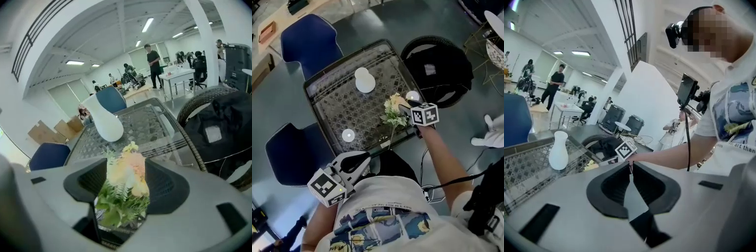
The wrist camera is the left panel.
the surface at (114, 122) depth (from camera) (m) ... 0.3
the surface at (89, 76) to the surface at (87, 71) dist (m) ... 0.5
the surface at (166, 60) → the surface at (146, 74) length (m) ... 2.2
